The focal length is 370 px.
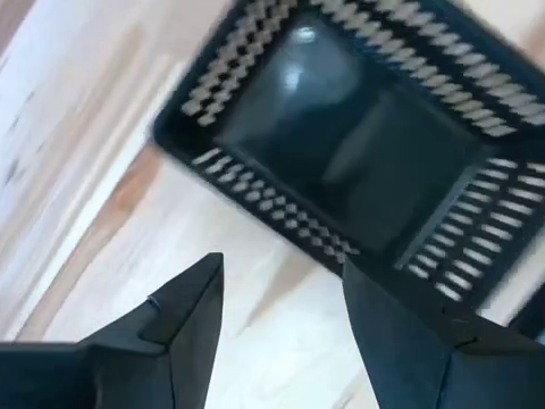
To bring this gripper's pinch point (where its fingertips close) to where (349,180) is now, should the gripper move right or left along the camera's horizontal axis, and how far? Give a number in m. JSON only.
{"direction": "right", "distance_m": 0.037}

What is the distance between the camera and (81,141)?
20.1cm

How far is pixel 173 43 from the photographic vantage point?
0.646 feet

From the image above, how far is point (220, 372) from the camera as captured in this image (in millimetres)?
223

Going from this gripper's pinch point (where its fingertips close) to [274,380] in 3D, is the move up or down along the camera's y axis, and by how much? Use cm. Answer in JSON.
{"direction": "down", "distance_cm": 8.8}

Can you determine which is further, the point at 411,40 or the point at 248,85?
the point at 248,85

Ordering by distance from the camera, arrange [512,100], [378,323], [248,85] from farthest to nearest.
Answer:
[248,85] → [512,100] → [378,323]

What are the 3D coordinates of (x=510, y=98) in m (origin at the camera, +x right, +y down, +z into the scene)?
(0.102, -0.046, 0.162)

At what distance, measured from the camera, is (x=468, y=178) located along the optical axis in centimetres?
20.9

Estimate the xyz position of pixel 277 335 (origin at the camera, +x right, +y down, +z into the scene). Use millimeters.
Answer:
(3, 79, 222)

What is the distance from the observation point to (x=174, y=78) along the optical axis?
0.654 ft

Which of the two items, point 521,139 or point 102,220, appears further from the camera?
point 102,220

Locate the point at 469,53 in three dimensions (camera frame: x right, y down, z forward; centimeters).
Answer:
(8.1, -6.2, 15.3)

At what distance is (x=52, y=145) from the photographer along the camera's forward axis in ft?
0.659

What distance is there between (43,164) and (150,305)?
0.571 feet

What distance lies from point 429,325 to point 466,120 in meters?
0.166

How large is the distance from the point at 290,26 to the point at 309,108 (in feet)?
0.144

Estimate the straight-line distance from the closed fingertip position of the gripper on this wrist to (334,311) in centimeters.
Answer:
12.4

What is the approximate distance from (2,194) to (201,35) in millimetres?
145

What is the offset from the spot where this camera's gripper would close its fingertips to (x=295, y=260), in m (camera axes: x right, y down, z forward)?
(0.008, 0.013, 0.106)

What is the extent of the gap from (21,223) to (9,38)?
0.102 meters

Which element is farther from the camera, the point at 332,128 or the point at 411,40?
the point at 332,128

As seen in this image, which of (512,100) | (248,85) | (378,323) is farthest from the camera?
(248,85)

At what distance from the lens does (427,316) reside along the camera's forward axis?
0.069 m

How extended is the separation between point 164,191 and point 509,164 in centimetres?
18.1

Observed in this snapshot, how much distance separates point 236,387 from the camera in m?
0.225

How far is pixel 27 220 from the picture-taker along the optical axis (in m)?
0.206
